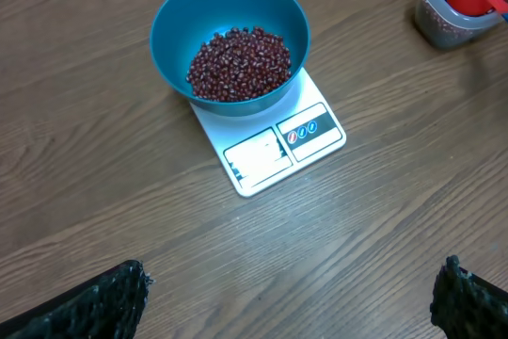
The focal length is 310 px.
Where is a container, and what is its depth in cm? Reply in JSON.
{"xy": [448, 27], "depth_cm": 39.9}
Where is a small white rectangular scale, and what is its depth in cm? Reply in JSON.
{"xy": [268, 142], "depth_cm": 37.4}
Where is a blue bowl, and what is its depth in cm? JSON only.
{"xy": [188, 19], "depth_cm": 35.7}
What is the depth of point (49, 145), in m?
0.381
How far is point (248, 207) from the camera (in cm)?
36.9
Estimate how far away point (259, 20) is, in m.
0.385
